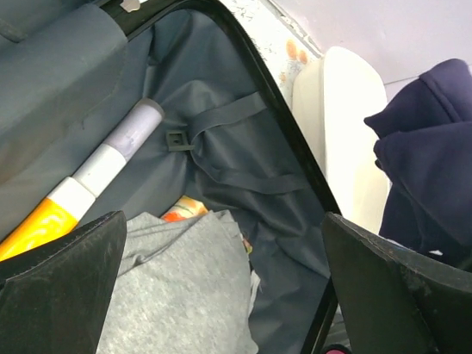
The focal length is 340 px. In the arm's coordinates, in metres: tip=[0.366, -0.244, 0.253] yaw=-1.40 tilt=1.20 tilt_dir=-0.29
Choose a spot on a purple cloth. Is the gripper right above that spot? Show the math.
Purple cloth: at (442, 148)
Where the gripper would land: (44, 219)
Offset right in the picture ≈ 0.213 m
Offset up in the picture ≈ 0.061 m
Picture right, in the arm's axes = (cos(yaw), sin(yaw)) = (cos(-1.40), sin(-1.40)) = (0.170, -0.985)
Picture up, in the arm's axes = (-sin(yaw), cos(yaw)) = (0.985, 0.170)
Move = offset right × picture right + offset up × picture up = 0.213 × (0.170, -0.985) + 0.061 × (0.985, 0.170) = (0.096, -0.199) m
New position = tip + move = (0.366, -0.244) + (0.096, -0.199) = (0.462, -0.443) m
Length of the move = √(0.096² + (-0.199)²) = 0.221 m
Lined up (within 0.02 m)? 0.221 ≥ 0.02, so no
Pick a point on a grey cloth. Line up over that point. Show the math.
Grey cloth: at (176, 328)
Where the gripper would land: (44, 219)
Offset right in the picture ≈ 0.104 m
Offset up in the picture ≈ -0.102 m
Picture right, in the arm's axes = (cos(yaw), sin(yaw)) = (cos(-1.40), sin(-1.40)) = (0.170, -0.985)
Picture up, in the arm's axes = (-sin(yaw), cos(yaw)) = (0.985, 0.170)
Move = offset right × picture right + offset up × picture up = 0.104 × (0.170, -0.985) + (-0.102) × (0.985, 0.170) = (-0.083, -0.120) m
New position = tip + move = (0.366, -0.244) + (-0.083, -0.120) = (0.283, -0.364) m
Length of the move = √((-0.083)² + (-0.120)²) = 0.146 m
Lined up already (within 0.02 m)? 0.146 ≥ 0.02, so no
